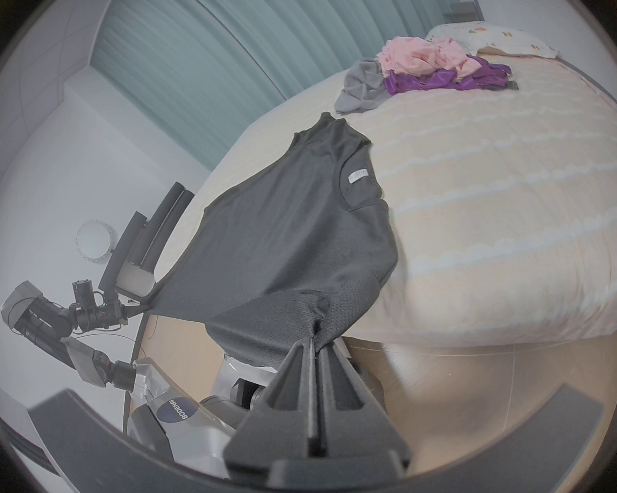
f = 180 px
**In terms of distance from the camera, by what margin does the point at (162, 130) exceed the point at (398, 231)? Use inches. No need to be exact. Leave out the unit.**
64

**Which one is more in the foreground, the point at (229, 378) or the point at (214, 364)?**
point at (229, 378)

**depth of the point at (324, 221)
Use inches. No need to be exact. Leave out the unit.**
9

